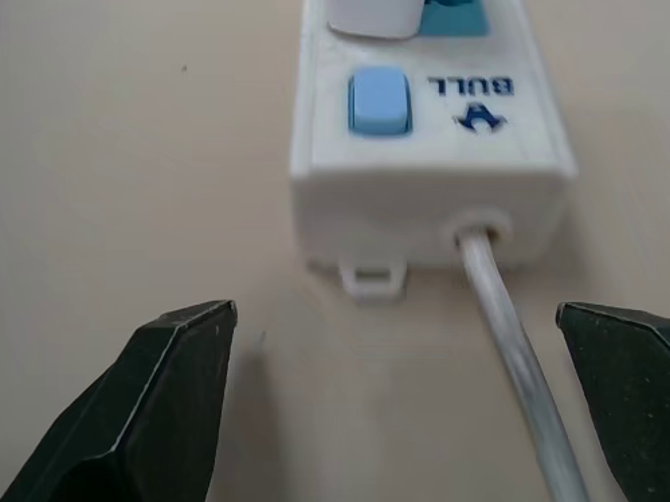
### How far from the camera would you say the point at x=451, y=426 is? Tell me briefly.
Approximately 10.8 cm.

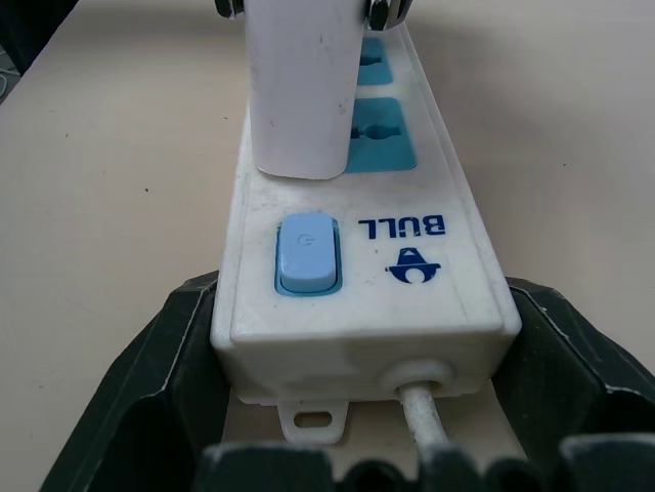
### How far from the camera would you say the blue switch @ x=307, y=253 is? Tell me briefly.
Approximately 7.7 cm.

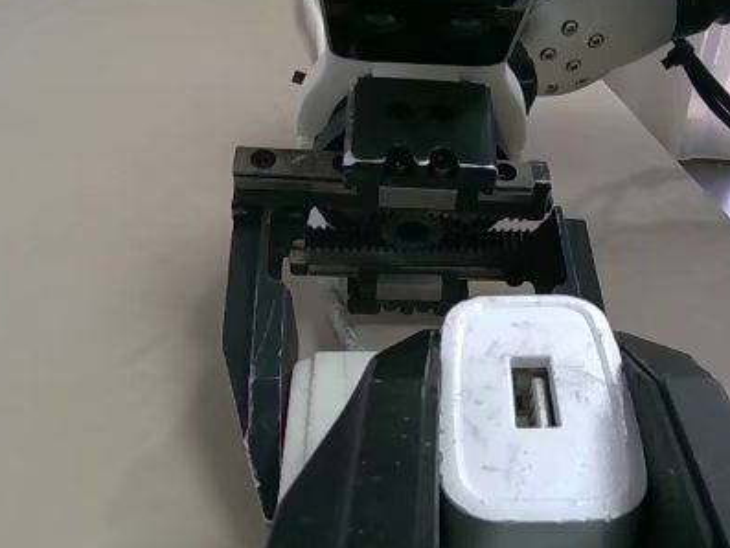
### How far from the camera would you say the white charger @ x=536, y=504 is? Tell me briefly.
Approximately 6.9 cm.

